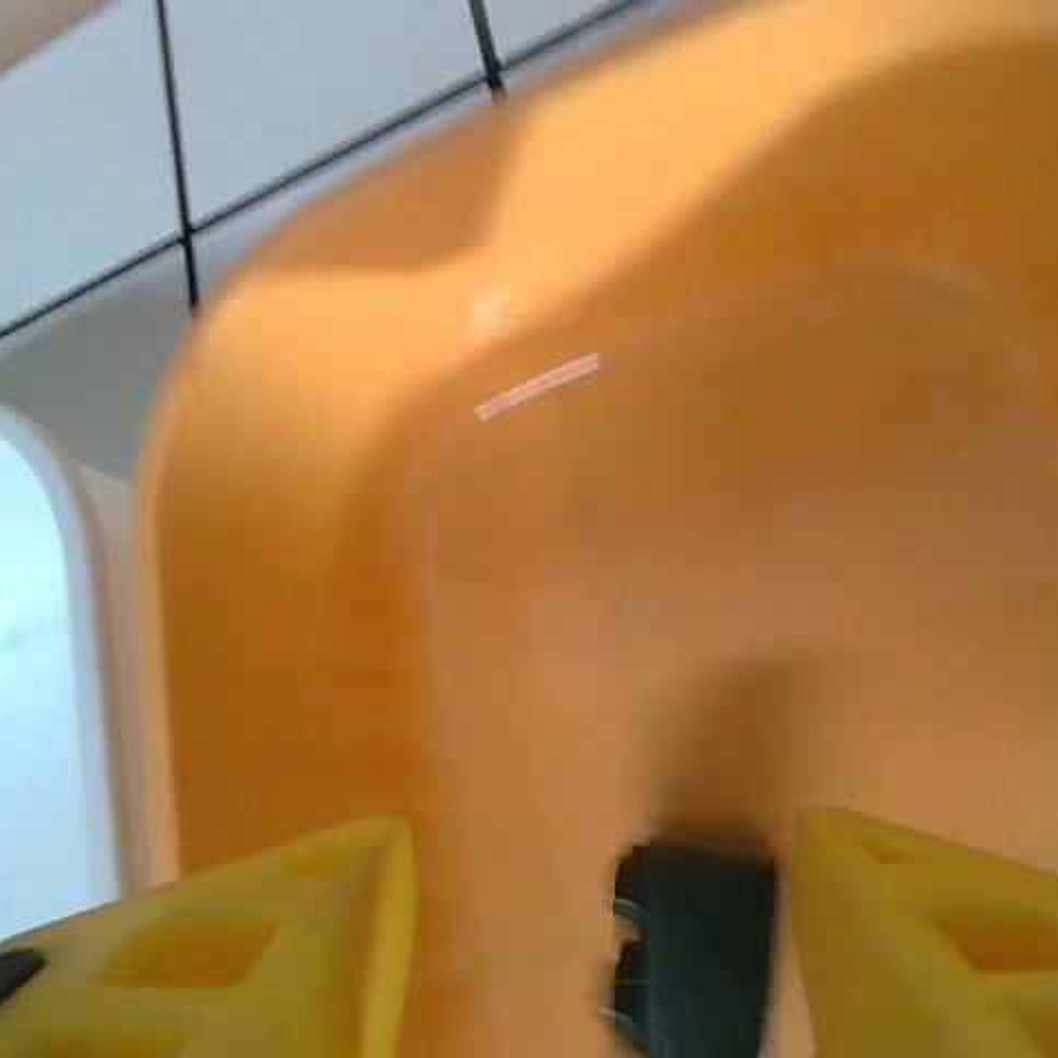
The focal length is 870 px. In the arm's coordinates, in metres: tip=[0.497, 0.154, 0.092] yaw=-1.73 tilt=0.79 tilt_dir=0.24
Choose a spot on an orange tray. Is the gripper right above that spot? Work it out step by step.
Orange tray: at (801, 395)
Where the gripper would land: (745, 817)
Gap right in the picture ≈ 0.017 m
Gap up in the picture ≈ 0.079 m
Picture right, in the arm's axes = (cos(yaw), sin(yaw)) = (cos(-1.73), sin(-1.73)) = (-0.159, -0.987)
Picture up, in the arm's axes = (-sin(yaw), cos(yaw)) = (0.987, -0.159)
Move = gap right × picture right + gap up × picture up = 0.017 × (-0.159, -0.987) + 0.079 × (0.987, -0.159) = (0.075, -0.029) m
Goal = tip + move = (0.497, 0.154) + (0.075, -0.029) = (0.572, 0.125) m
Distance to move = √(0.075² + (-0.029)²) = 0.080 m
Lined up (within 0.02 m)? 0.080 ≥ 0.02, so no
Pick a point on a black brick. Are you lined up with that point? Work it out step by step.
Black brick: at (697, 944)
Where the gripper would land: (745, 817)
Gap right in the picture ≈ -0.003 m
Gap up in the picture ≈ -0.017 m
Picture right, in the arm's axes = (cos(yaw), sin(yaw)) = (cos(-1.73), sin(-1.73)) = (-0.159, -0.987)
Picture up, in the arm's axes = (-sin(yaw), cos(yaw)) = (0.987, -0.159)
Move = gap right × picture right + gap up × picture up = -0.003 × (-0.159, -0.987) + (-0.017) × (0.987, -0.159) = (-0.016, 0.006) m
Goal = tip + move = (0.497, 0.154) + (-0.016, 0.006) = (0.481, 0.160) m
Distance to move = √((-0.016)² + 0.006²) = 0.017 m
Lined up (within 0.02 m)? 0.017 < 0.02, so yes
